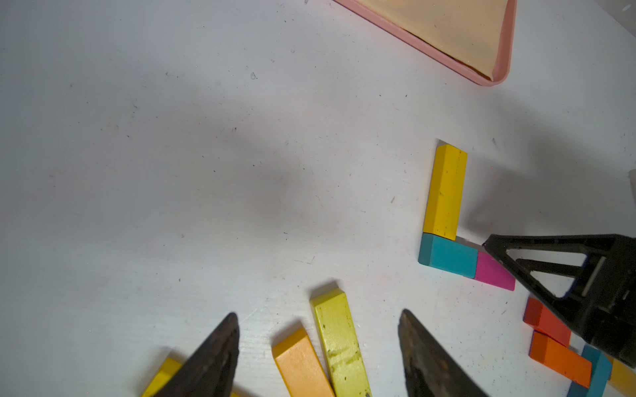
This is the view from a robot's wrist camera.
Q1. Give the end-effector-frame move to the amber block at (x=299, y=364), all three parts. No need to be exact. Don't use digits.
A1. Left one inch, then down four inches, then forward one inch.

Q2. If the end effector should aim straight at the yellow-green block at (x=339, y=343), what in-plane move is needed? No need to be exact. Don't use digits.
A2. Right one inch, then down four inches.

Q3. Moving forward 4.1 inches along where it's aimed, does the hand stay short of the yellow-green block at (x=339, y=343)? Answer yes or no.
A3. No.

